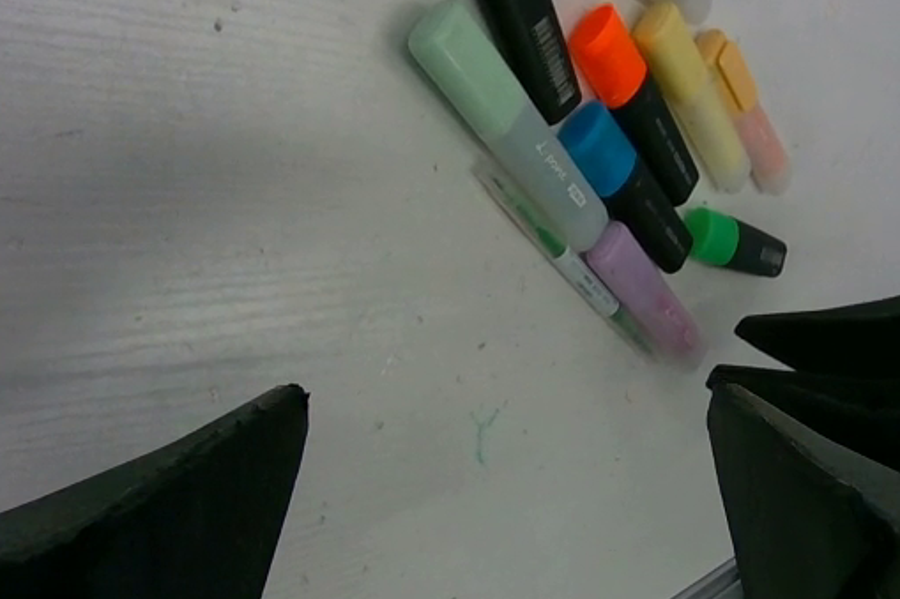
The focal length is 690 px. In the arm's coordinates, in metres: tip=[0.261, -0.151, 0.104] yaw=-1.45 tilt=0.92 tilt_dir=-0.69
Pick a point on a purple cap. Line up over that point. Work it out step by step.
Purple cap: pixel (619, 260)
Where the gripper would land: (308, 294)
Offset right in the image ≈ 0.133 m
Offset up in the image ≈ -0.008 m, ignoring height (the point only appears above the landing spot because of the viewpoint)
Image right, in the arm's axes = (cos(yaw), sin(yaw)) = (cos(-1.45), sin(-1.45)) = (0.121, -0.993)
Image up, in the arm's axes = (-sin(yaw), cos(yaw)) = (0.993, 0.121)
Move = offset right × image right + offset up × image up = 0.133 × (0.121, -0.993) + (-0.008) × (0.993, 0.121) = (0.008, -0.133) m
Target = tip + move = (0.261, -0.151) + (0.008, -0.133) = (0.269, -0.284) m
Length of the move = √(0.008² + (-0.133)²) = 0.133 m
Lined up before the move (within 0.02 m)? 0.133 ≥ 0.02, so no
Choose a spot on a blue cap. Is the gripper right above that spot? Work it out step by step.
Blue cap: pixel (591, 136)
Where the gripper would land: (308, 294)
Offset right in the image ≈ 0.114 m
Offset up in the image ≈ 0.045 m
Image right, in the arm's axes = (cos(yaw), sin(yaw)) = (cos(-1.45), sin(-1.45)) = (0.121, -0.993)
Image up, in the arm's axes = (-sin(yaw), cos(yaw)) = (0.993, 0.121)
Move = offset right × image right + offset up × image up = 0.114 × (0.121, -0.993) + 0.045 × (0.993, 0.121) = (0.058, -0.108) m
Target = tip + move = (0.261, -0.151) + (0.058, -0.108) = (0.319, -0.259) m
Length of the move = √(0.058² + (-0.108)²) = 0.123 m
Lined up (within 0.02 m)? 0.123 ≥ 0.02, so no
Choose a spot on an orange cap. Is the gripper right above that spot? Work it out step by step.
Orange cap: pixel (603, 48)
Where the gripper would land: (308, 294)
Offset right in the image ≈ 0.120 m
Offset up in the image ≈ 0.078 m
Image right, in the arm's axes = (cos(yaw), sin(yaw)) = (cos(-1.45), sin(-1.45)) = (0.121, -0.993)
Image up, in the arm's axes = (-sin(yaw), cos(yaw)) = (0.993, 0.121)
Move = offset right × image right + offset up × image up = 0.120 × (0.121, -0.993) + 0.078 × (0.993, 0.121) = (0.092, -0.110) m
Target = tip + move = (0.261, -0.151) + (0.092, -0.110) = (0.353, -0.261) m
Length of the move = √(0.092² + (-0.110)²) = 0.143 m
Lined up (within 0.02 m)? 0.143 ≥ 0.02, so no
